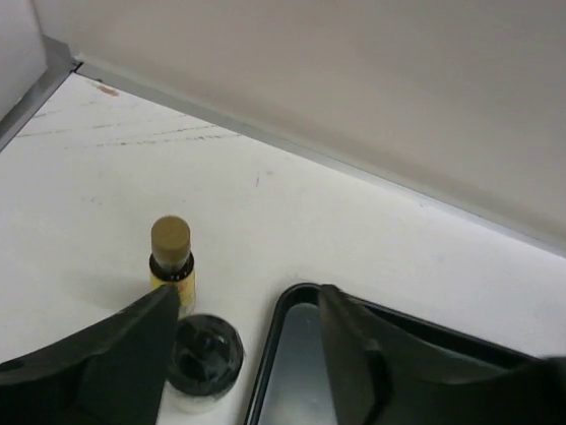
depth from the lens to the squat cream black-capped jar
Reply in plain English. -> The estimated depth of the squat cream black-capped jar from the camera is 0.29 metres.
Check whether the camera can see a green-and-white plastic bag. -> no
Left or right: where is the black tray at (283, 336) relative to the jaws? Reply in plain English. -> Measured against the claw, the black tray at (283, 336) lies right.
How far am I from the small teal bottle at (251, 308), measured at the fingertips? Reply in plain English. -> The camera can't see the small teal bottle from here.
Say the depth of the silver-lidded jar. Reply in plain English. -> I can't spot any silver-lidded jar.
